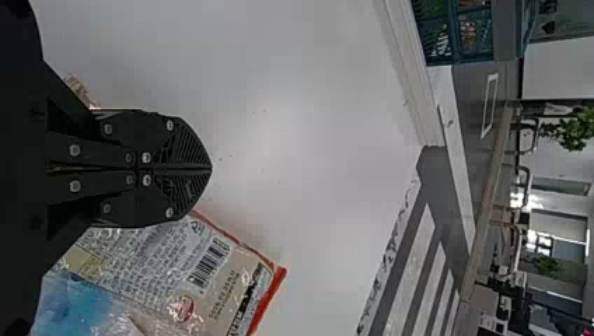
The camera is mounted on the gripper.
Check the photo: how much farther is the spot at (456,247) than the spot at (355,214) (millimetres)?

4213

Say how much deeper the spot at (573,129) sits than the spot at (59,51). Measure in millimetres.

6237

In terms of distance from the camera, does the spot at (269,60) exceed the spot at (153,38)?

Yes.

